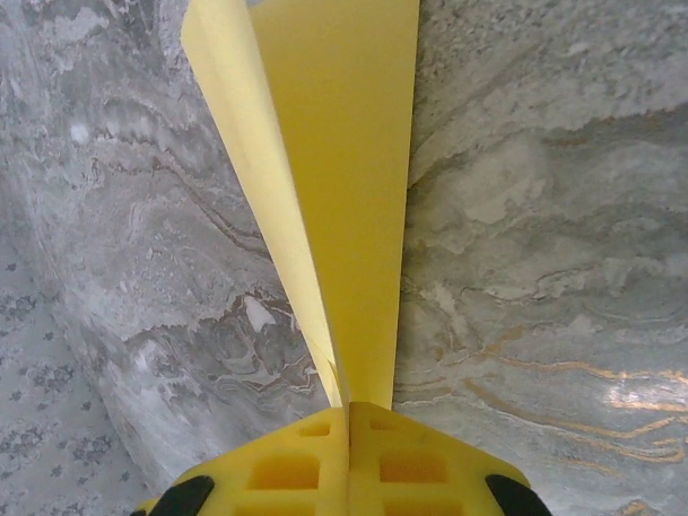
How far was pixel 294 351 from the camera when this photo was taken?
0.193 metres

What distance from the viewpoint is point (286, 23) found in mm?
118

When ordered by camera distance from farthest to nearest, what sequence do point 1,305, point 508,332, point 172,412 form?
point 1,305
point 172,412
point 508,332

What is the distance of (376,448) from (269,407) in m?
0.173

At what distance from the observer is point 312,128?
0.409 ft

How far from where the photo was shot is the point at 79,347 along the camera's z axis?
557 millimetres

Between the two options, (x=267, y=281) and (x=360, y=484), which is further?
(x=267, y=281)

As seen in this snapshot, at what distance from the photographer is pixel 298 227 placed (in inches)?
5.75

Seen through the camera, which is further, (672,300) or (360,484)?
(672,300)

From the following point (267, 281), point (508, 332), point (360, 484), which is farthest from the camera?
point (267, 281)

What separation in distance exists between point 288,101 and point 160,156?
0.114m

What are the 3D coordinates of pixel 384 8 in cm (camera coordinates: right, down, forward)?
(0.9, -5.8, 10.3)

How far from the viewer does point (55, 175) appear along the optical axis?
1.140 ft

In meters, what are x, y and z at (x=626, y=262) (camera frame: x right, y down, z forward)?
(0.058, 0.001, 0.089)

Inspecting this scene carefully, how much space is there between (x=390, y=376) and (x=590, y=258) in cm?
8.1

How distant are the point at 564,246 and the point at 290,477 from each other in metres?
0.073

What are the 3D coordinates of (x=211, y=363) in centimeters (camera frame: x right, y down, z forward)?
(-7.9, 6.3, 26.4)

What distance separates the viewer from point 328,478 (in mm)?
62

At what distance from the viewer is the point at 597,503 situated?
0.115m

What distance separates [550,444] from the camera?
4.66 inches

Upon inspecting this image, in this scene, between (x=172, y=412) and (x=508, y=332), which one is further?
(x=172, y=412)

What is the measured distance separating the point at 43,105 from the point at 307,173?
0.896 feet

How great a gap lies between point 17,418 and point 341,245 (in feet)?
2.111
